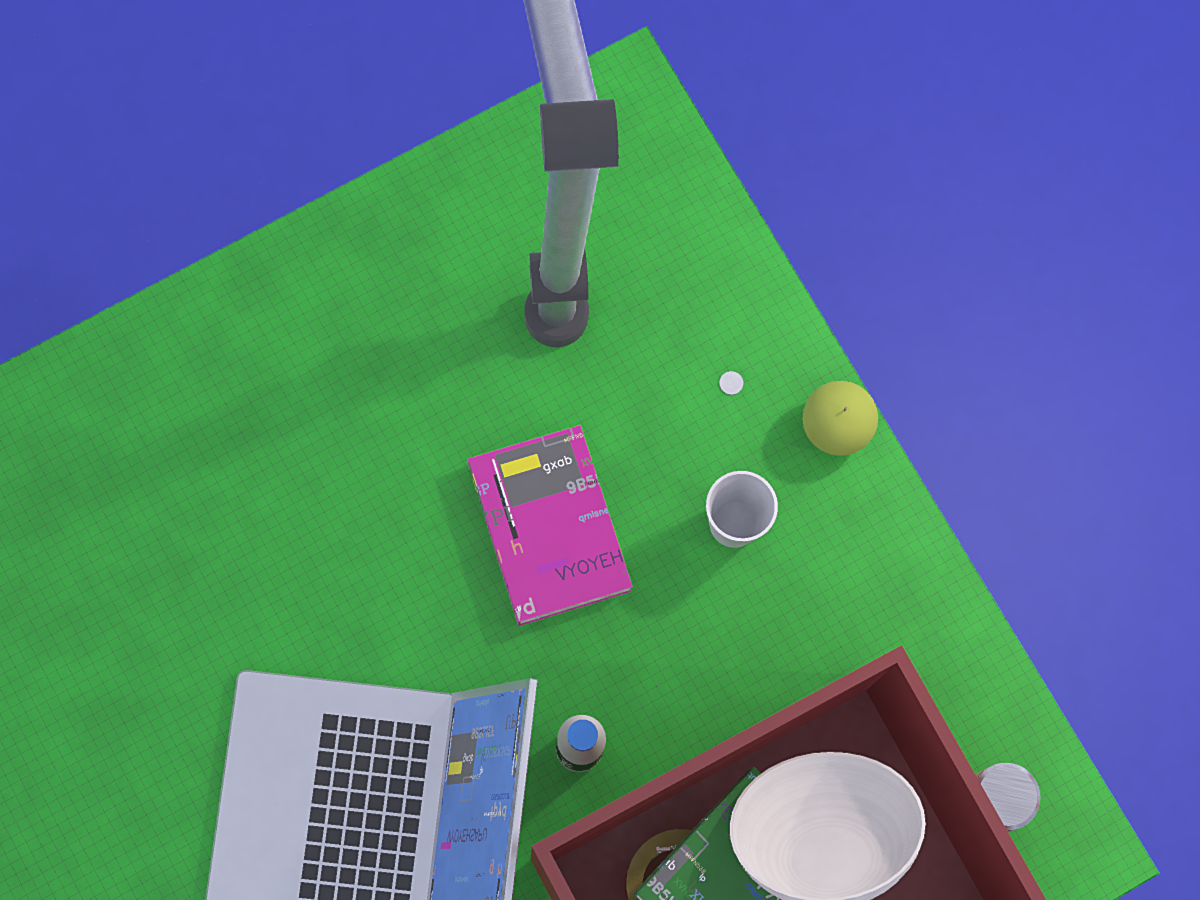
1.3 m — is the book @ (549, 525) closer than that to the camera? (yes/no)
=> No
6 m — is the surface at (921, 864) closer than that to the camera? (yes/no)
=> Yes
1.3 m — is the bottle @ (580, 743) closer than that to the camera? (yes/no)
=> No
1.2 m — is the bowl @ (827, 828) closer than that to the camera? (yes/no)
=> No
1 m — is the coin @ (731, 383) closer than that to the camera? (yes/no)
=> No
